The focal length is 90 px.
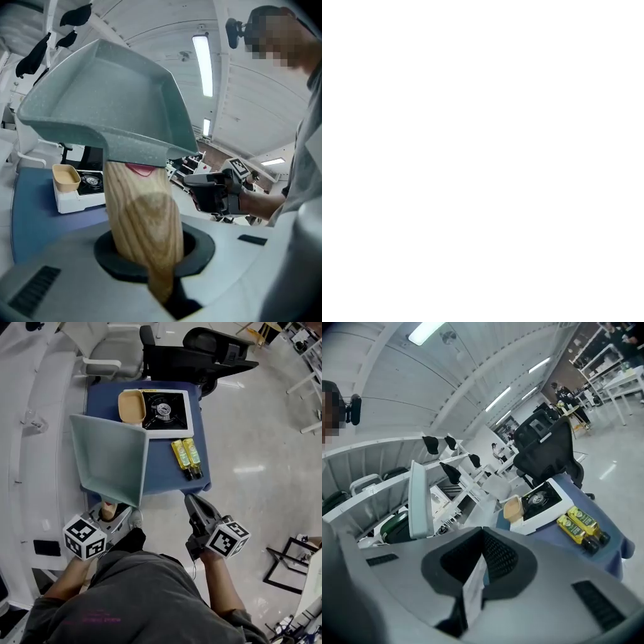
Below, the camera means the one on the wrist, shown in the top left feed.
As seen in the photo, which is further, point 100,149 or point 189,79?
point 189,79

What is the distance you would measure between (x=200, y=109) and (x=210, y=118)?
1.558ft

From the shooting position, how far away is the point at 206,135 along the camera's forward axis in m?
3.522

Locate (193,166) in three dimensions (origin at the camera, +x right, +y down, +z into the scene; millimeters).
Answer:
(1415, 258, 4088)

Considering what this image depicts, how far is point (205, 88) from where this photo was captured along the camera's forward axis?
4.845ft

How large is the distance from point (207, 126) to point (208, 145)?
164.3 centimetres

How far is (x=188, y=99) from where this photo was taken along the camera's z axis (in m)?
2.585

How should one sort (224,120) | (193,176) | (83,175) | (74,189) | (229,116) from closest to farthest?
1. (193,176)
2. (74,189)
3. (83,175)
4. (229,116)
5. (224,120)

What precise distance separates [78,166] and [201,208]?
3.043ft

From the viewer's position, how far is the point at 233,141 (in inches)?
126.96

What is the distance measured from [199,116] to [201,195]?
367.9cm

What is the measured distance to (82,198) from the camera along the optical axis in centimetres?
31.5

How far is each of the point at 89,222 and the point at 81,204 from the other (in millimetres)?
89

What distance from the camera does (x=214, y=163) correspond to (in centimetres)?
407.3

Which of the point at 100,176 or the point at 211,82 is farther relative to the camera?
the point at 211,82

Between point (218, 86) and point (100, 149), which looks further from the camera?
point (218, 86)

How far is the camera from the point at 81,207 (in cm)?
31.9

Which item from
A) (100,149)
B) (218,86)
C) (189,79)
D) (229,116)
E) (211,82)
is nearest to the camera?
(100,149)

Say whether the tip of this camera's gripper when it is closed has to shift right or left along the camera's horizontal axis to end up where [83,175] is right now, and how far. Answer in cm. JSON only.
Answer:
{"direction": "left", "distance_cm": 44.0}

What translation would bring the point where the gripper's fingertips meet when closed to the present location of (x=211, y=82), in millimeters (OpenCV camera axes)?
(896, -1378, 1173)

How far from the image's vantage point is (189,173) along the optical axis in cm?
409.3

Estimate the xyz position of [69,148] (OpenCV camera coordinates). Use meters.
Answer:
(-0.848, -0.119, 0.640)

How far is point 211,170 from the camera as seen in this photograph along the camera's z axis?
405.3 cm

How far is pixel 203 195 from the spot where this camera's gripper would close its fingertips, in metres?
0.168

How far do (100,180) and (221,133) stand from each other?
4076mm

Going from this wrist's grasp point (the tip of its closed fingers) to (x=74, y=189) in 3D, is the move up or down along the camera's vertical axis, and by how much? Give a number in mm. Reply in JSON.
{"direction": "down", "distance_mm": 75}

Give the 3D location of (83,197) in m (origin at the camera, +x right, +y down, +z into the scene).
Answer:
(-0.336, 0.164, 0.319)
